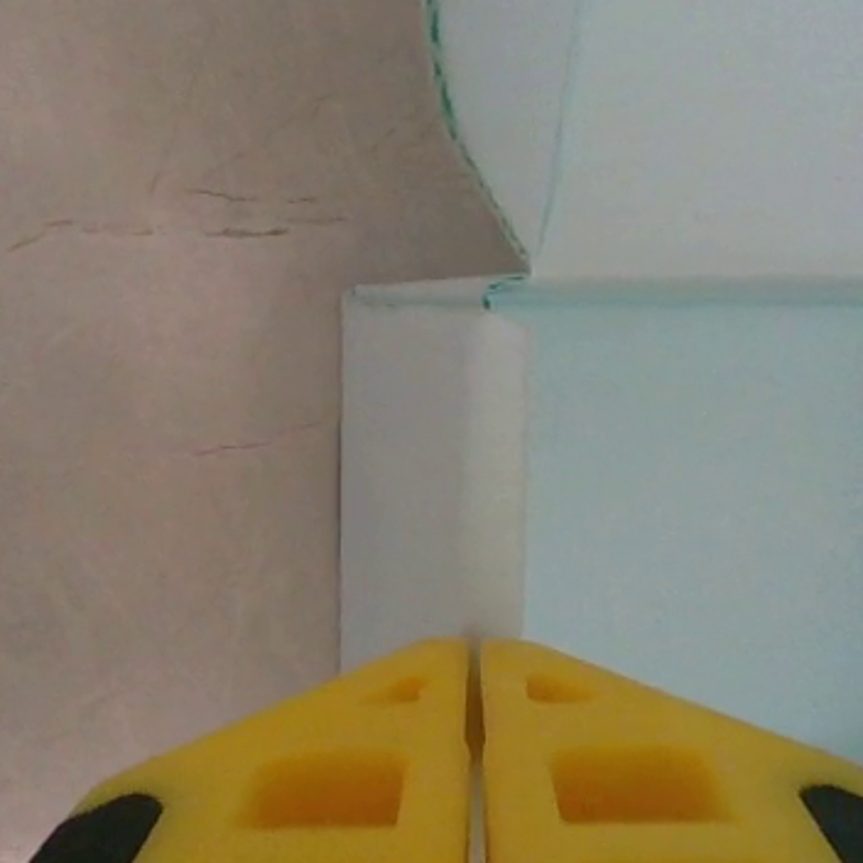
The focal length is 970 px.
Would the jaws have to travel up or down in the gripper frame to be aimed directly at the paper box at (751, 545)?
down

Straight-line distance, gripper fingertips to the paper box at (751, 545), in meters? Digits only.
0.071

